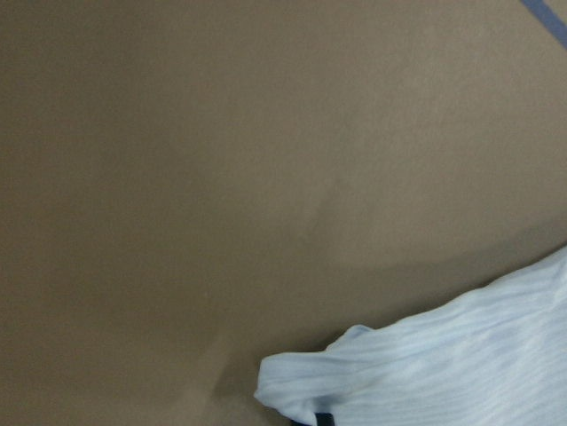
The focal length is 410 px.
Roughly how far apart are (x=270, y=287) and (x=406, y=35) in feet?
0.405

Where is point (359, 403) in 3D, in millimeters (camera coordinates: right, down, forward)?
(29, 72, 156)

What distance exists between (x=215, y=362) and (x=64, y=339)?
0.052 m

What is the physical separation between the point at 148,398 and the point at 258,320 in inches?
1.85

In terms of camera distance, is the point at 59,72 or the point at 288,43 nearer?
the point at 59,72

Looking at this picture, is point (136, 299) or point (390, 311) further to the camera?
point (390, 311)

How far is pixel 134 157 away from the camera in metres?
0.146

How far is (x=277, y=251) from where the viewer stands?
0.527 ft

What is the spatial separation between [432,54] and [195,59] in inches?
4.12

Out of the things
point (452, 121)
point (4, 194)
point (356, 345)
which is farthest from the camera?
point (452, 121)

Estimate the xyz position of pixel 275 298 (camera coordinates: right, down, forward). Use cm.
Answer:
(-0.3, 3.3, 16.0)

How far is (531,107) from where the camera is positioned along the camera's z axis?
7.87 inches

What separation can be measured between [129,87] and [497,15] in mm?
170

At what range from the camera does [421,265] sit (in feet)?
0.591

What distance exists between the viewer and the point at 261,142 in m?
0.160

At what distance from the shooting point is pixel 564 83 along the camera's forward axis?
8.05 inches

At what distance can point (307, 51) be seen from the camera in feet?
0.546

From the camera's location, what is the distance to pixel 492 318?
0.171 meters

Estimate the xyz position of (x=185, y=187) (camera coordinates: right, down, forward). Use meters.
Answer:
(-0.036, -0.009, 0.151)

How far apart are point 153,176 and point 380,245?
0.095m

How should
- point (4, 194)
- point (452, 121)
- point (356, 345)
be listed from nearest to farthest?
point (4, 194), point (356, 345), point (452, 121)

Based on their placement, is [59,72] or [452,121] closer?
[59,72]

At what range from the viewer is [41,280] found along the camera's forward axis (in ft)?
0.447
